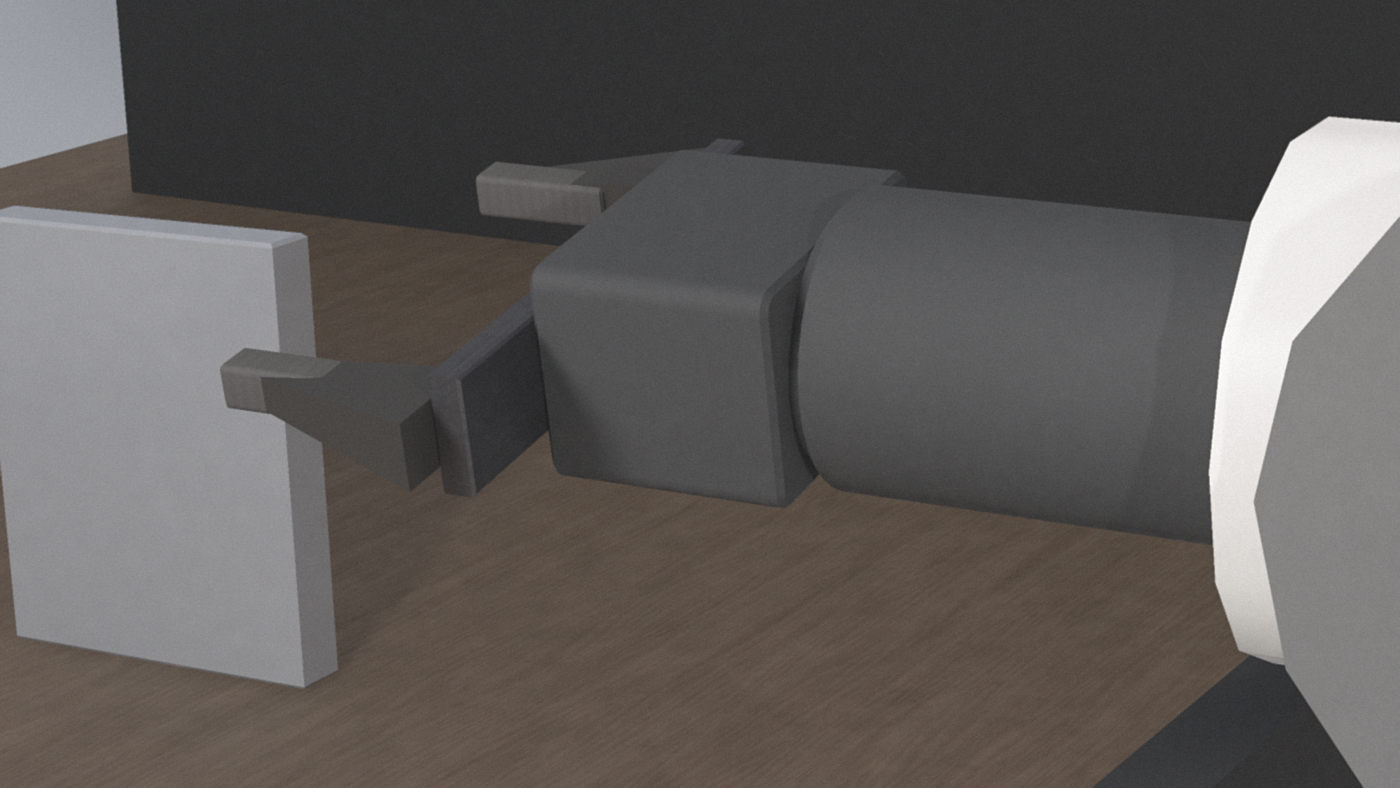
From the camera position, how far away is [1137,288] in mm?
485

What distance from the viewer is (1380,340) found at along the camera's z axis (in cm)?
43.2

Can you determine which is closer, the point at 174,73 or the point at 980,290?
the point at 980,290

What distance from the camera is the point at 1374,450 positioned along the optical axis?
1.433ft

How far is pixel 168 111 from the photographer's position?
549.9 cm

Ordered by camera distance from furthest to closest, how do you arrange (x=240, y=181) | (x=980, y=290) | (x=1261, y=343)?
(x=240, y=181)
(x=980, y=290)
(x=1261, y=343)

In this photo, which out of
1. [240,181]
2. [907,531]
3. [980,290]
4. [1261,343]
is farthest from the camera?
[240,181]

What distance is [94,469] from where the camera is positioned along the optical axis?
10.702 feet

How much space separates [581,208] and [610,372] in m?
0.076

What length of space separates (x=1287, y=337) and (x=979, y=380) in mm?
54

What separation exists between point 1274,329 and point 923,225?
0.069 m

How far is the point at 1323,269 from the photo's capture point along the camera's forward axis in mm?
457

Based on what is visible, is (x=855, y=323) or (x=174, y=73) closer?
(x=855, y=323)

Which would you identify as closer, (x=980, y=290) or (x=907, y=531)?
(x=980, y=290)

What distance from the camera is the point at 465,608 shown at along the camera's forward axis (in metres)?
3.414

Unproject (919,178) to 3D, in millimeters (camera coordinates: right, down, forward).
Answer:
(308, -302, 4642)

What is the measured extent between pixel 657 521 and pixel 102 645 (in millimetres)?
670

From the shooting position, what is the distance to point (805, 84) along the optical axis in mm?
4720

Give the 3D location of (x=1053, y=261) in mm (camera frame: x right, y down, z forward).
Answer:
(53, -20, 493)

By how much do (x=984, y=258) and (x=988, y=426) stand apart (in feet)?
0.083

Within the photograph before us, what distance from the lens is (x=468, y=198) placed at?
5151 millimetres

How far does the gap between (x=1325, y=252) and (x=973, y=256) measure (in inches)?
2.38

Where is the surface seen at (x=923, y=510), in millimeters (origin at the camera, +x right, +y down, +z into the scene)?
(249, 130, 3682)
